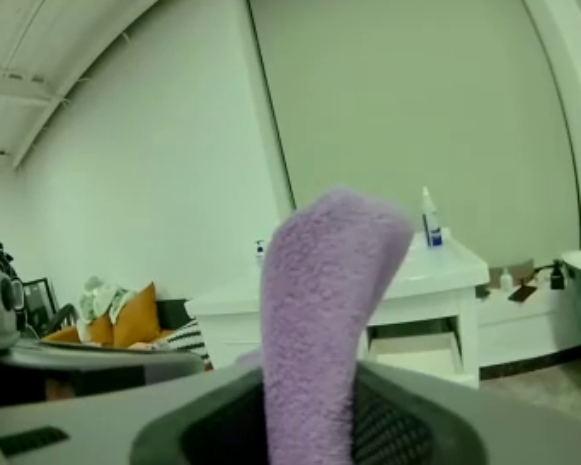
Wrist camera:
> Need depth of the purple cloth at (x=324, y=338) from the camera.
8.3 cm
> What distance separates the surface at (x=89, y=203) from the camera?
193.0 cm
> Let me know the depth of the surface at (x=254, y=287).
98.1 cm
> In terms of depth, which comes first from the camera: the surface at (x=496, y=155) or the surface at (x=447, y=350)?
the surface at (x=447, y=350)
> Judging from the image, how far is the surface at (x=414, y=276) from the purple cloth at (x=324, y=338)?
61.3 cm
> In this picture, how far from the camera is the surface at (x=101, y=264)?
196.8 cm
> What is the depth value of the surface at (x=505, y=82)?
91.2 cm
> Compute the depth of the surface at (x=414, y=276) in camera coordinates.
60.8 cm
